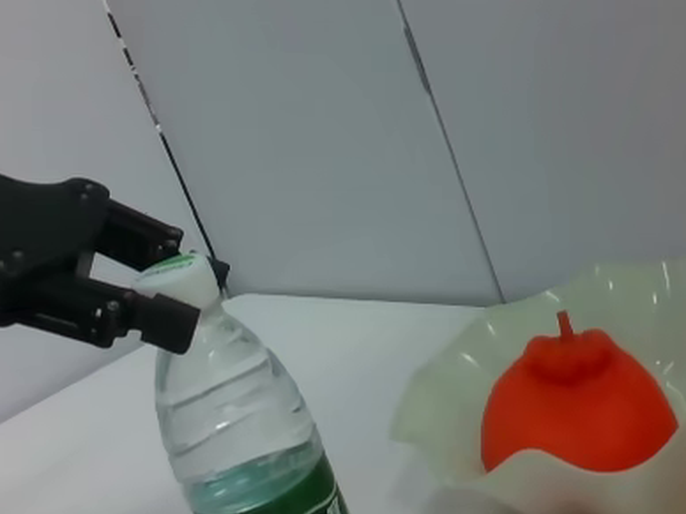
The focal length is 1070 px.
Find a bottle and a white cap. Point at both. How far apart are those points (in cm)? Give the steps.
Bottle: pixel (243, 445), depth ≈ 42.5 cm
White cap: pixel (184, 278), depth ≈ 42.0 cm
Difference across the image ≈ 7.0 cm
Depth difference = 42.5 − 42.0 = 0.5 cm
Distance = √(difference across the image² + depth difference²) = √(7.0² + 0.5²) = 7.0 cm
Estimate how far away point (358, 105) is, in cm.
81.6
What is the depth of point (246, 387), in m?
0.430
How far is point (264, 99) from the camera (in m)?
0.905
